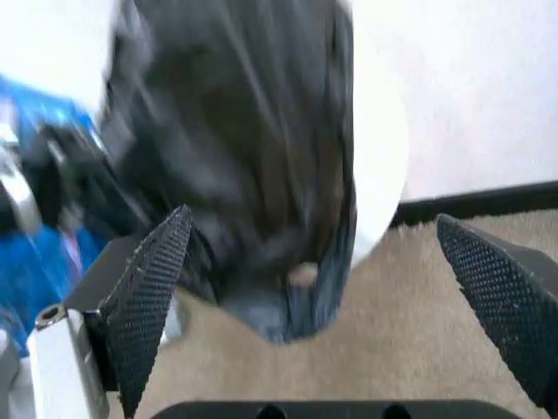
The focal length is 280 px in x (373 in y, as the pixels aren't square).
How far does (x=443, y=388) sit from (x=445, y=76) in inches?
15.22

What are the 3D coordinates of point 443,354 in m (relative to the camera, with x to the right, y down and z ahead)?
(0.294, 0.185, 0.481)

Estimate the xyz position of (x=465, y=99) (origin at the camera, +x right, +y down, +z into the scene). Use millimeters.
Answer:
(333, -145, 483)

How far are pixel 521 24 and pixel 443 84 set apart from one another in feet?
0.37

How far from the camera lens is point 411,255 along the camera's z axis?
0.60 m

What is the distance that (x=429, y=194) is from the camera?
597 mm

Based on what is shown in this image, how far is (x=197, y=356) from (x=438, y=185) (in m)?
0.59

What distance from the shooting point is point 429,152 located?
0.55m

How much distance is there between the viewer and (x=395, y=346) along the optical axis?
0.51m

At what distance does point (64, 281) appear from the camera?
1.936 ft

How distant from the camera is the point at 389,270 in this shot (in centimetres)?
60.2

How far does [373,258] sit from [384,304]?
0.282ft

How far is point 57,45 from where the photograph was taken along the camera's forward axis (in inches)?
21.81

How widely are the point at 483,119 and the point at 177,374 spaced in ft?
2.34

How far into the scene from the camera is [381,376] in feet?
1.62

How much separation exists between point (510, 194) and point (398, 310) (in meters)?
0.29

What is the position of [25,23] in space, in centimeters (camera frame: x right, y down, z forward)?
(-47.4, -27.1, 53.9)

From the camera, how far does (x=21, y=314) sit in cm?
57.5
